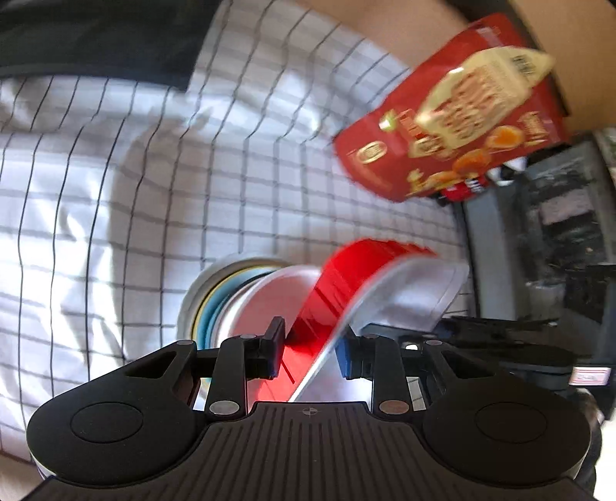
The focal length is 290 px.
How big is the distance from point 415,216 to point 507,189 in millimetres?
246

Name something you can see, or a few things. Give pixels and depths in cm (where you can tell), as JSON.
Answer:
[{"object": "red plate", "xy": [331, 293]}, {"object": "red snack bag", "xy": [443, 116], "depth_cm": 30.7}]

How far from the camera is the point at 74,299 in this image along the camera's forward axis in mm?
218

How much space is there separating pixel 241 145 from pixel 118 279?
0.814ft

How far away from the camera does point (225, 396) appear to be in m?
0.064

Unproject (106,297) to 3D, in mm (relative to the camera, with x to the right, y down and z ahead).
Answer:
(-202, 45, 235)

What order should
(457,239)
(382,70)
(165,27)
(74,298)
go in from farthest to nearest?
(457,239) > (382,70) > (74,298) > (165,27)

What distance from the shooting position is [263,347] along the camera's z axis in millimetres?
99

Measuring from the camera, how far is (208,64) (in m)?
0.307

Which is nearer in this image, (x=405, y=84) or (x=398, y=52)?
(x=405, y=84)

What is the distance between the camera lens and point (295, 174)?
42.3 centimetres

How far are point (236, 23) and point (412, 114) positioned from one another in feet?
0.842

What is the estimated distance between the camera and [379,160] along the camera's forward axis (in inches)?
16.34

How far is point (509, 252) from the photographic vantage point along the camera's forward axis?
51.8 cm

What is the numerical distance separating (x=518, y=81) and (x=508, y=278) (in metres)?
0.421

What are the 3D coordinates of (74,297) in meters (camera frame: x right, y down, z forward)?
(-0.237, 0.045, 0.218)

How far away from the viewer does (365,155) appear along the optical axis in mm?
422

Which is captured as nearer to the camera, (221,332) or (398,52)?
(221,332)
